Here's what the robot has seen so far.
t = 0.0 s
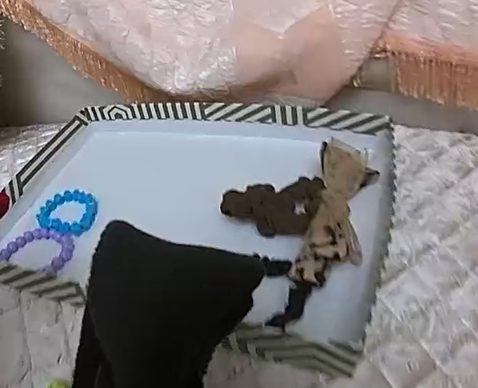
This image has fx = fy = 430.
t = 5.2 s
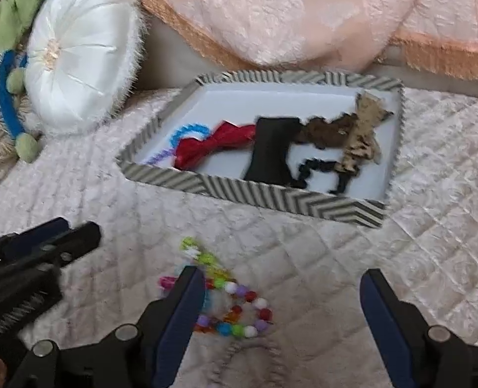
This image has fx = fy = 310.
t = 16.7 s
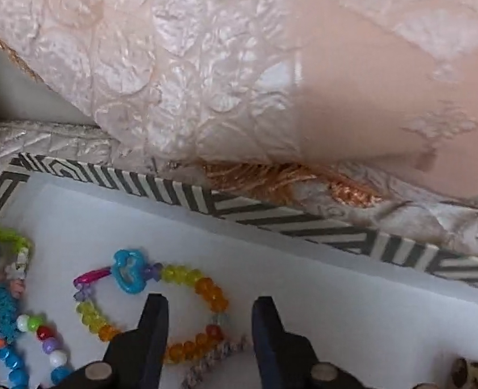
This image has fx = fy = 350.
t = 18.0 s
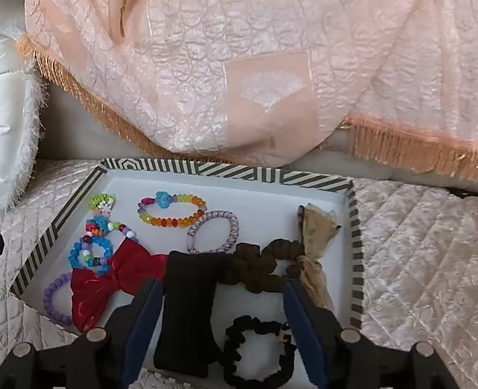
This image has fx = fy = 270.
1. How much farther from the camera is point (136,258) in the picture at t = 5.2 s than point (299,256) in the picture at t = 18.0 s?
7 cm
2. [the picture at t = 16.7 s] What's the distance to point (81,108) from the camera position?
14 cm
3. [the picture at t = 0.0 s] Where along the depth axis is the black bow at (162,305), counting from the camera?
12 cm
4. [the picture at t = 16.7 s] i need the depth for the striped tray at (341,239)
14 cm
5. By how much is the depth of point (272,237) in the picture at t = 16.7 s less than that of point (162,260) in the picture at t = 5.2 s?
13 cm
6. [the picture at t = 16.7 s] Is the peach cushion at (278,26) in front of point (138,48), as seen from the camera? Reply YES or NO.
YES
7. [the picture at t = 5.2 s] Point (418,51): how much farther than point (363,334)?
15 cm
